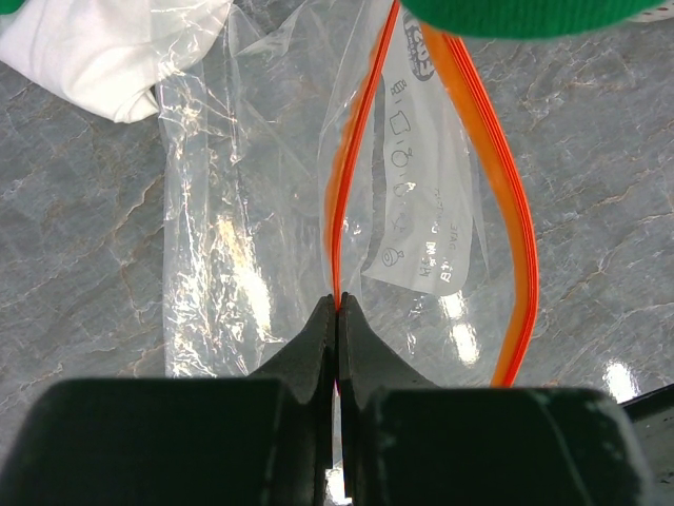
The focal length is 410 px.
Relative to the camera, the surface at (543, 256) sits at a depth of 31 cm.
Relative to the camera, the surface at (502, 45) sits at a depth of 28 cm.
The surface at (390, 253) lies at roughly 29 cm from the camera.
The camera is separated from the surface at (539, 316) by 31 cm.
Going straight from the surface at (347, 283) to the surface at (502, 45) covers 19 cm.
